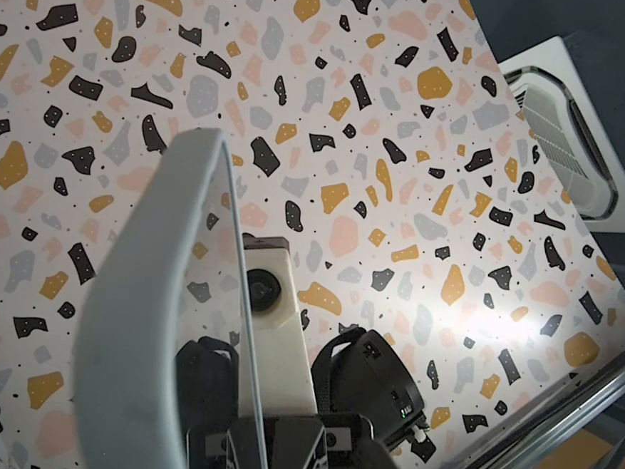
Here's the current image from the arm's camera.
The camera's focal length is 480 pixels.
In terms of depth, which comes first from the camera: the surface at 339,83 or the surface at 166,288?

surface at 166,288

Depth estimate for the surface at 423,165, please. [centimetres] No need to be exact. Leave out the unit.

83

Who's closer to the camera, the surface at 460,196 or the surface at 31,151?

surface at 31,151

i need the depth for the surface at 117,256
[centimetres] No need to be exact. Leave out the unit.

6

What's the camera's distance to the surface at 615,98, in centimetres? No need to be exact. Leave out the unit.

229

